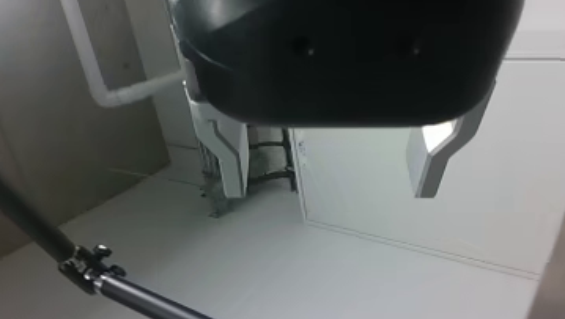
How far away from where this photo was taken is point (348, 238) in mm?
1819

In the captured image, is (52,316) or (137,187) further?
(137,187)

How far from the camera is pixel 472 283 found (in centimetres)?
149.0

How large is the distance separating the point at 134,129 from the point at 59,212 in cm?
56.2

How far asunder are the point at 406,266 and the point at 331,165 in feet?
1.455

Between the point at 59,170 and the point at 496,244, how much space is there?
1.953m

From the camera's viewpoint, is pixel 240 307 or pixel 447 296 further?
pixel 240 307

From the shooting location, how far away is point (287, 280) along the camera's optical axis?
5.387 ft

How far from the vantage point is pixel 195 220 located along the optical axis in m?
2.143

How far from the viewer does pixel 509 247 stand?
1462mm

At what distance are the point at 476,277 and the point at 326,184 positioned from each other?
60.9cm

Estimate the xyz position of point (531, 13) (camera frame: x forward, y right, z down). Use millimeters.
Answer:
(1160, 607, -358)

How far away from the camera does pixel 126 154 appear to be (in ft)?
8.464

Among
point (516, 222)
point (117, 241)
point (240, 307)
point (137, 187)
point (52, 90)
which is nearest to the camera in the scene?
point (516, 222)

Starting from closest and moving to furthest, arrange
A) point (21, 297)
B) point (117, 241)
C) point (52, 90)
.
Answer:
point (21, 297), point (117, 241), point (52, 90)

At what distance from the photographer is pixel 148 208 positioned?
2.330m

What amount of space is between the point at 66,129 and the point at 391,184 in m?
1.587

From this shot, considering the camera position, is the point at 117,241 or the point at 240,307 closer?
the point at 240,307

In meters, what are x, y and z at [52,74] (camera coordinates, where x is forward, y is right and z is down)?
(2.250, -1.060, -0.392)

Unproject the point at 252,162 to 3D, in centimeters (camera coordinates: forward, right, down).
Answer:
(225.2, -14.1, 1.5)

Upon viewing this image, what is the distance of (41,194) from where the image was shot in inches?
90.16

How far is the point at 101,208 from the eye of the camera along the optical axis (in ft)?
7.915

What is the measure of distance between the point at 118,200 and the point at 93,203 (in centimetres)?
13.3
